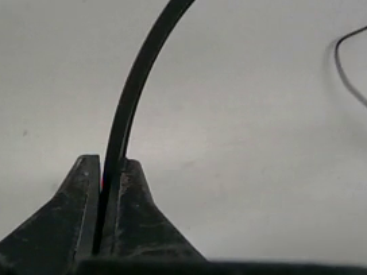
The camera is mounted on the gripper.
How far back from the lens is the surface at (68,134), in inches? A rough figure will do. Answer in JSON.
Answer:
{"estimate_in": 15}
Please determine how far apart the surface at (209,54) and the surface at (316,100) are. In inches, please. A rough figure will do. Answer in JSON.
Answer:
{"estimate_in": 4}
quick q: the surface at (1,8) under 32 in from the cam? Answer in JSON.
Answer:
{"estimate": true}
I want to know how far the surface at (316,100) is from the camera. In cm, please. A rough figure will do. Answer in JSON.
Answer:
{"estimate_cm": 45}
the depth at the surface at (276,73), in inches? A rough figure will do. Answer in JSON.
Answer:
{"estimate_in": 17}
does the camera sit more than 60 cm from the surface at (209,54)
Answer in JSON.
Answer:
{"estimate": false}
